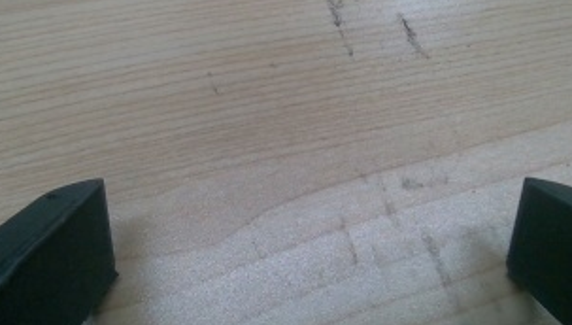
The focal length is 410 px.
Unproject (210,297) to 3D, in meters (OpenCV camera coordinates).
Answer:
(-0.018, 0.031, 0.093)

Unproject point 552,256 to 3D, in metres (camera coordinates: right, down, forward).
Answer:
(0.047, 0.017, 0.074)

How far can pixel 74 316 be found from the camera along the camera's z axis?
0.072m

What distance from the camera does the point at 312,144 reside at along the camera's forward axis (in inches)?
4.44

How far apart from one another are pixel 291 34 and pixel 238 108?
0.032 m

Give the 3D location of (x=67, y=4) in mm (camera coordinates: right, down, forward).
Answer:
(-74, -53, 134)

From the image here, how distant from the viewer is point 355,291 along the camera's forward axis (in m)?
0.095

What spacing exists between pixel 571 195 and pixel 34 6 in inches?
6.23

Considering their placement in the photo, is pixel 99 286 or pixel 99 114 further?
pixel 99 114

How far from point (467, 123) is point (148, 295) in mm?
96

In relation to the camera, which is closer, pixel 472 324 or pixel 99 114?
pixel 472 324

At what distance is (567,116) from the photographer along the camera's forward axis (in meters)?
0.120

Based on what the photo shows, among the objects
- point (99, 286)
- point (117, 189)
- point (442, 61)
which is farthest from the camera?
point (442, 61)

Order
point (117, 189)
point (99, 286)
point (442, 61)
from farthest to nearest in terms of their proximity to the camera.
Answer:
point (442, 61) > point (117, 189) > point (99, 286)

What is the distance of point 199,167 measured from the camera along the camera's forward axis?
0.356 feet

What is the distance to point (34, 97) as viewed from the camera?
0.117m

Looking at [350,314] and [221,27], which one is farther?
[221,27]

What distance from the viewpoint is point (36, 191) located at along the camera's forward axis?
0.104 m

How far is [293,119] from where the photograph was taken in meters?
0.116

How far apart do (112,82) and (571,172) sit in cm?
13.1

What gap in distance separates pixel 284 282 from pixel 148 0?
0.337 feet

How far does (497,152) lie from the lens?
11.4cm

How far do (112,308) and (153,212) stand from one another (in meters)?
0.024
